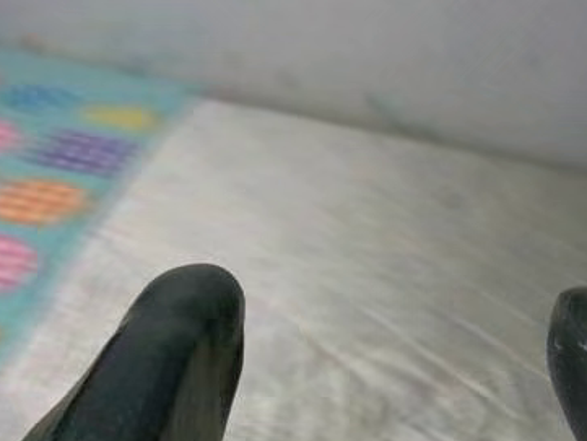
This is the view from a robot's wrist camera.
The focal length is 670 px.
Input: Give me the direct distance from the spot at (x=387, y=279) to the spot at (x=504, y=430).
(A) 27.4 cm
(B) 55.9 cm
Output: (A) 27.4 cm
Input: What distance is the spot at (x=173, y=340) from the camera at?
(A) 7.6 cm
(B) 3.7 cm
Output: (A) 7.6 cm
Input: hey which is further back, the spot at (x=465, y=240) or the spot at (x=387, y=279)
(A) the spot at (x=465, y=240)
(B) the spot at (x=387, y=279)
Output: (A) the spot at (x=465, y=240)
Input: What's the camera's distance to the spot at (x=293, y=331)?
(A) 73.8 cm
(B) 106.2 cm
(C) 35.7 cm
(D) 51.3 cm
Output: (A) 73.8 cm
Input: Depth estimate for the spot at (x=504, y=430), please.
(A) 540.1 cm
(B) 265.5 cm
(C) 64.2 cm
(D) 130.6 cm
Output: (C) 64.2 cm
Input: Between the spot at (x=169, y=412) and the spot at (x=433, y=336), which is further from where the shot was taken?
(A) the spot at (x=433, y=336)
(B) the spot at (x=169, y=412)
Output: (A) the spot at (x=433, y=336)
